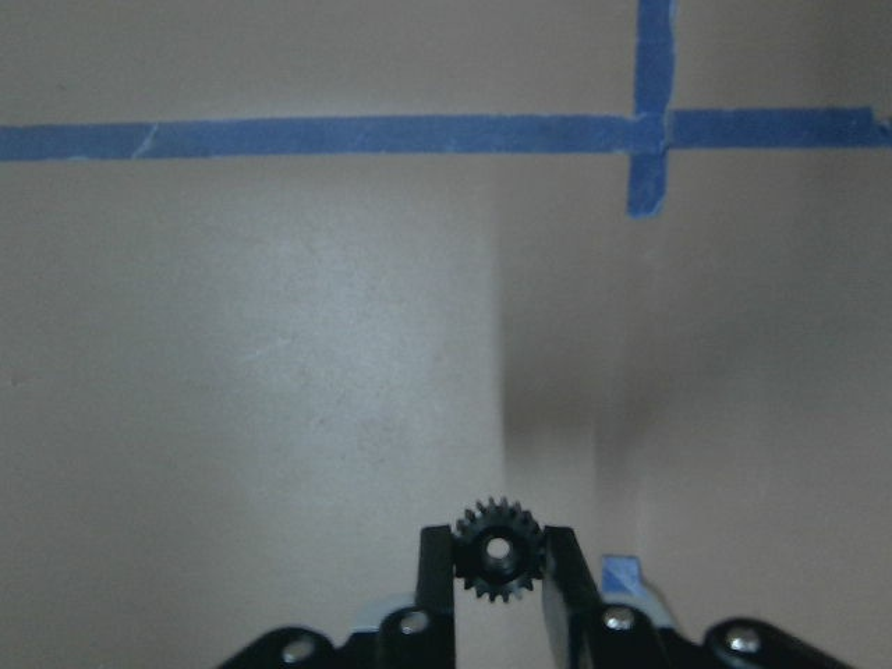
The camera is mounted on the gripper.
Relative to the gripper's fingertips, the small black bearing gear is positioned 1 mm to the right, 3 mm up and 8 mm forward.
